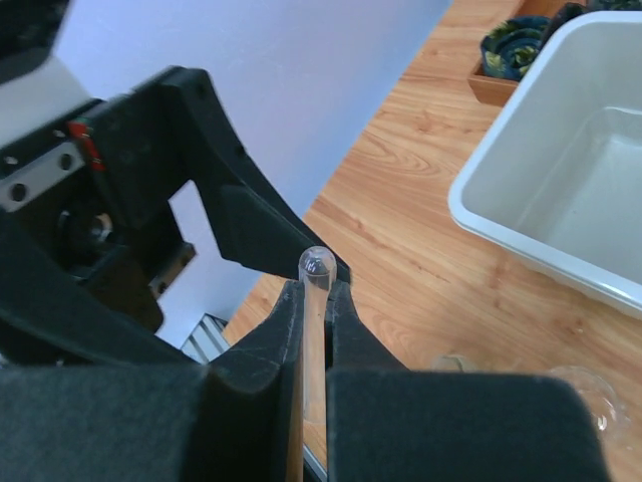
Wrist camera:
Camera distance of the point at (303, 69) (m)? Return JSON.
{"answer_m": 0.646}

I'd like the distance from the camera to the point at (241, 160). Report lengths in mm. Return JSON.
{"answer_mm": 202}

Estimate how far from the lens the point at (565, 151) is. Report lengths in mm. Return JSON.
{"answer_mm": 419}

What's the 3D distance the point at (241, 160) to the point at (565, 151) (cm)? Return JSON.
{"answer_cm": 35.9}

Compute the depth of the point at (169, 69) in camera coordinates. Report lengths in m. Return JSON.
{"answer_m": 0.191}

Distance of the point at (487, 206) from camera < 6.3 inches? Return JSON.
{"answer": false}

